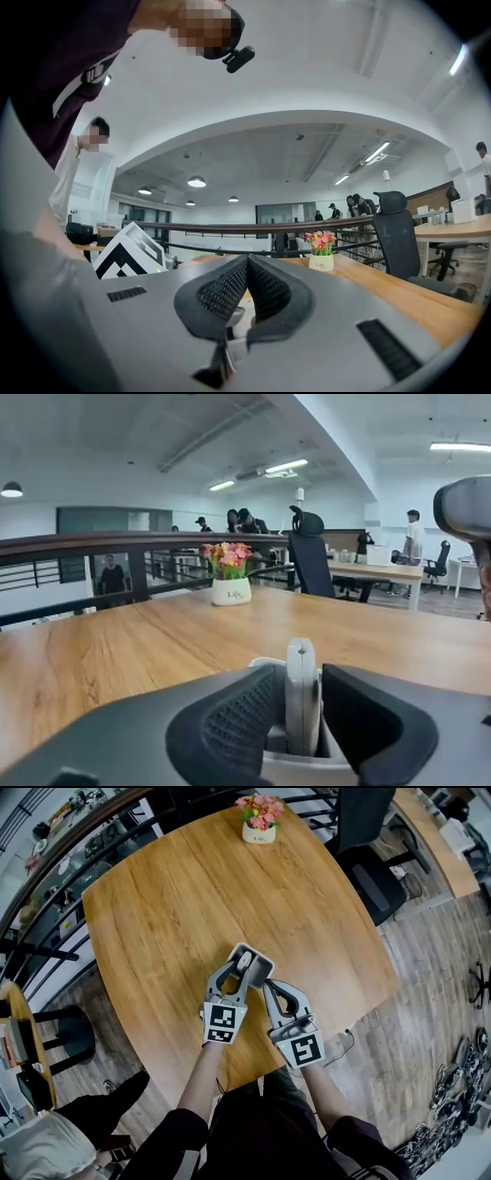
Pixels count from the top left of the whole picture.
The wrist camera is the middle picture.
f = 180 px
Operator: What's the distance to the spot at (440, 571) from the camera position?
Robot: The camera is 259.4 centimetres from the spot at (440, 571).
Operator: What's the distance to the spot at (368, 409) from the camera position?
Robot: The camera is 186.3 centimetres from the spot at (368, 409).
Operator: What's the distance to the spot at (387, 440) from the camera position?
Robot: The camera is 252.4 centimetres from the spot at (387, 440).
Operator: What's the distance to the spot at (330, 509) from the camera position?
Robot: The camera is 471.6 centimetres from the spot at (330, 509).
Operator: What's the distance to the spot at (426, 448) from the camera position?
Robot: The camera is 211.6 centimetres from the spot at (426, 448).
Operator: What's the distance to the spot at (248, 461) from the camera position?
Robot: The camera is 514.8 centimetres from the spot at (248, 461).
